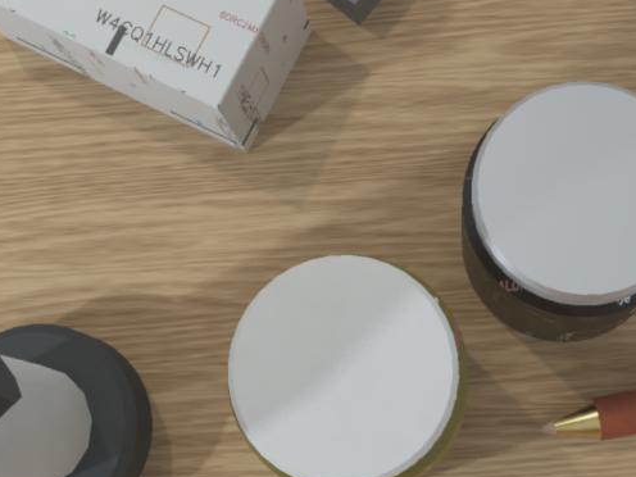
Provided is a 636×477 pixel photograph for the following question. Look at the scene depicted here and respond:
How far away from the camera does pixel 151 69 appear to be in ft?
1.677

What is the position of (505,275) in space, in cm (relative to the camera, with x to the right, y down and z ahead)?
(6.7, 1.3, 45.5)

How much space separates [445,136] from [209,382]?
0.150 metres

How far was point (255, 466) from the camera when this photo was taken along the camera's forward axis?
551 mm

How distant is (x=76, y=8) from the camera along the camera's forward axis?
519mm

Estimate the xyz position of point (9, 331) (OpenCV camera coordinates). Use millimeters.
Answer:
(-128, 39, 539)

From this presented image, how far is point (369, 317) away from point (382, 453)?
45 millimetres

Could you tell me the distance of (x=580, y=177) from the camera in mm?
442

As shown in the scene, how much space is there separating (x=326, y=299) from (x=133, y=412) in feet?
0.429

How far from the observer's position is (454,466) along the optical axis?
54.2 cm

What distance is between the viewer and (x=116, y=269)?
573 mm

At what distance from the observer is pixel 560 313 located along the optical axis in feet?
1.489

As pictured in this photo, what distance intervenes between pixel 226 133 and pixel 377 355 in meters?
0.160

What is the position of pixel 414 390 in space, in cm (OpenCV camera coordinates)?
(3.2, 5.0, 42.7)

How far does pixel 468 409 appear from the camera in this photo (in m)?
0.545

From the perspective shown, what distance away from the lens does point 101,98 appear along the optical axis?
58.8cm
